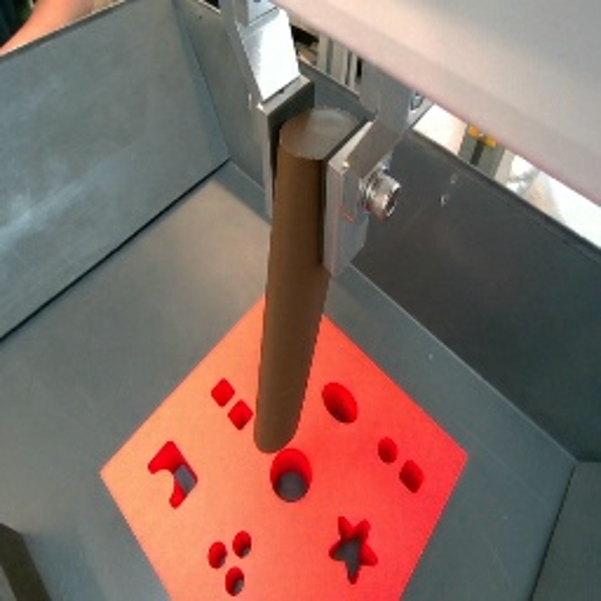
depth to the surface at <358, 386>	0.354m
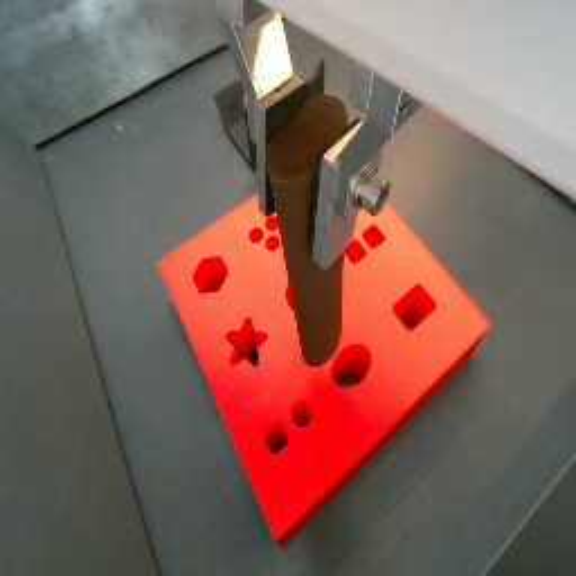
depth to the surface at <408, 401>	0.286m
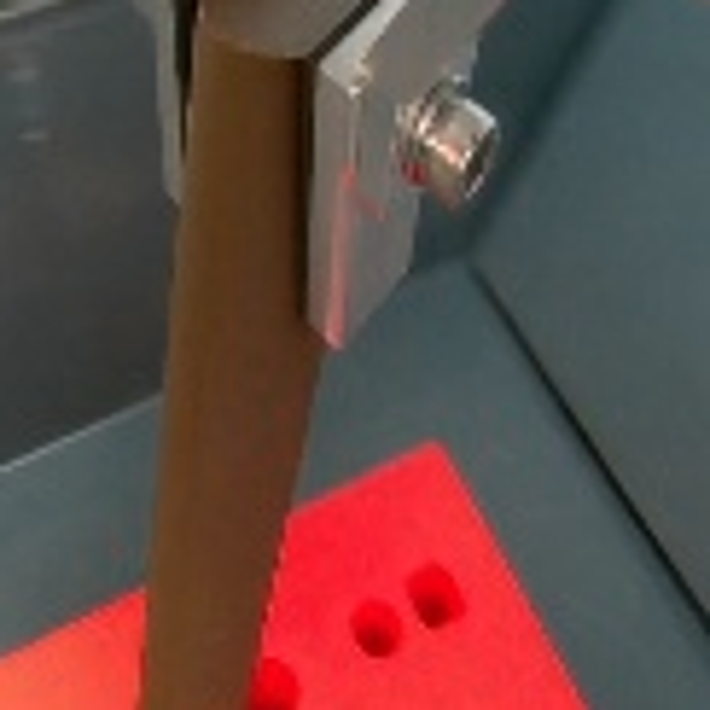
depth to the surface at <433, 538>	0.356m
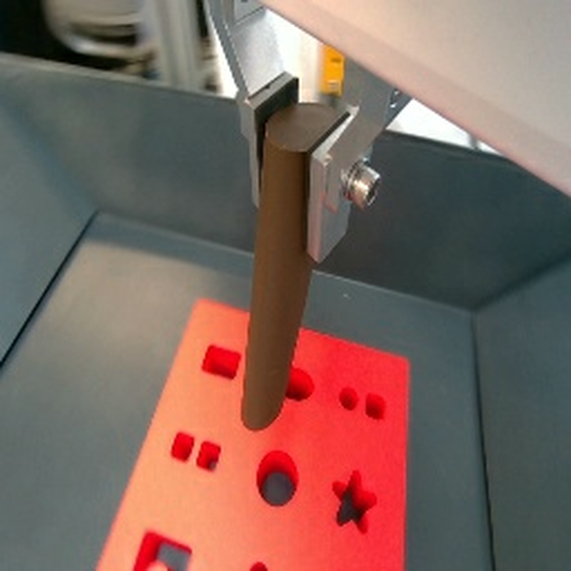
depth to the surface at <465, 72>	0.065m
